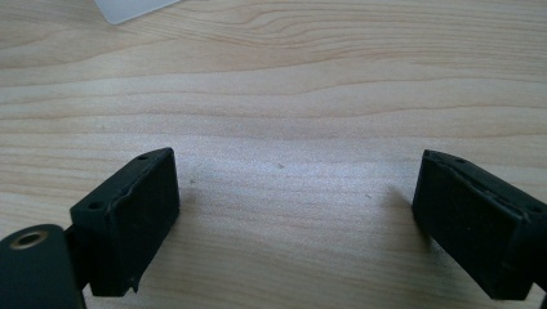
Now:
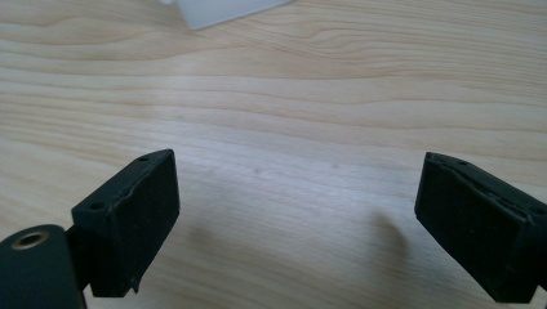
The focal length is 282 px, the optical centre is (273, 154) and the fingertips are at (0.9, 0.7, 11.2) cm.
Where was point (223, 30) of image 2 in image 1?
[149, 23]
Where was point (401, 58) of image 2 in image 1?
[348, 38]
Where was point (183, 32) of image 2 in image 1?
[103, 28]
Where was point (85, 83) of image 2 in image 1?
out of view
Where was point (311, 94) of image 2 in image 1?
[251, 87]
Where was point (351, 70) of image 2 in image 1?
[294, 55]
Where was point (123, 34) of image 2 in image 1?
[29, 35]
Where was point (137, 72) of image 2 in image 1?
[50, 80]
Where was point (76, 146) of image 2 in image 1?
out of view
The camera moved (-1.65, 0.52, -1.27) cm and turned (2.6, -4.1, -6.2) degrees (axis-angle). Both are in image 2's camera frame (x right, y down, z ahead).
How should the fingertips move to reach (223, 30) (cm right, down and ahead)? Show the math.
In image 1: (149, 23)
Lens distortion: small
With the camera's turn undone = (149, 23) rotated by (-2.6, 4.1, 6.2) degrees = (188, 31)
Shift in x = 188 - 223 = -35 px
Pixels from centre = 188 - 273 = -85 px
Depth = (focal length * move right - pixels from centre * move ahead) / shift = (282 * (-1.65) - (-85) * (-1.27)) / (-35) = (-465.3 - 107.95) / (-35) = -573.25 / (-35) = 16.4 cm
Right of the camera = (x - centre x) * depth / focal length = (223 - 273) * 16.4 / 282 = -2.9 cm
Down from the camera = (y - centre y) * depth / focal length = (30 - 154) * 16.4 / 282 = -7.2 cm
Offset = (right, down, depth) - fingertips = (-2.9, -7.2, 16.4) - (0.9, 0.7, 11.2) = (-3.8, -7.9, 5.2) cm
Would closing now pinch that exact spot? no
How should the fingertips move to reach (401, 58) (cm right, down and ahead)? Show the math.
In image 1: (348, 38)
Lens distortion: small
With the camera's turn undone = (348, 38) rotated by (-2.6, 4.1, 6.2) degrees = (380, 60)
Shift in x = 380 - 401 = -21 px
Pixels from centre = 380 - 273 = 107 px
Depth = (focal length * move right - pixels from centre * move ahead) / shift = (282 * (-1.65) - 107 * (-1.27)) / (-21) = (-465.3 - (-135.89)) / (-21) = -329.41 / (-21) = 15.7 cm
Right of the camera = (x - centre x) * depth / focal length = (401 - 273) * 15.7 / 282 = 7.1 cm
Down from the camera = (y - centre y) * depth / focal length = (58 - 154) * 15.7 / 282 = -5.3 cm
Offset = (right, down, depth) - fingertips = (7.1, -5.3, 15.7) - (0.9, 0.7, 11.2) = (6.2, -6.0, 4.5) cm
Would closing now pinch that exact spot? no
